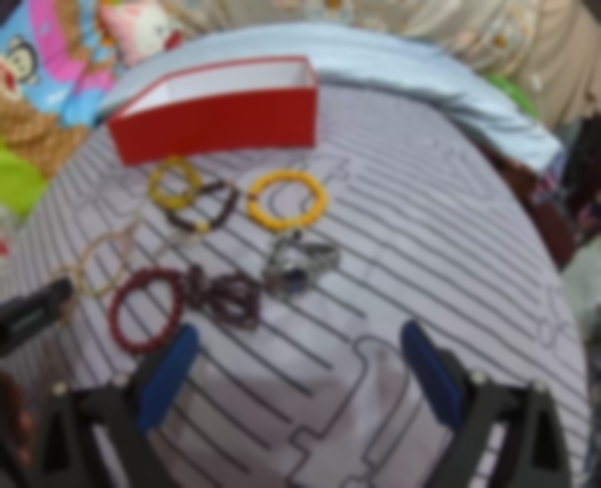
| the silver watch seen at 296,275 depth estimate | 6in |
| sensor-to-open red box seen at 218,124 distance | 9in |
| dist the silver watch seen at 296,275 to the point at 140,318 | 4in |
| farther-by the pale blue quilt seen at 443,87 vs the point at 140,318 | 9in |
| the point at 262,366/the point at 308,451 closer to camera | the point at 308,451 |
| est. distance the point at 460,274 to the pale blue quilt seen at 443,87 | 17in |
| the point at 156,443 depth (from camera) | 3in |
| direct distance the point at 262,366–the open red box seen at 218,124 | 8in |
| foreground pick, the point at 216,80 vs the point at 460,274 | the point at 460,274 |
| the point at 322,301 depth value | 6in |
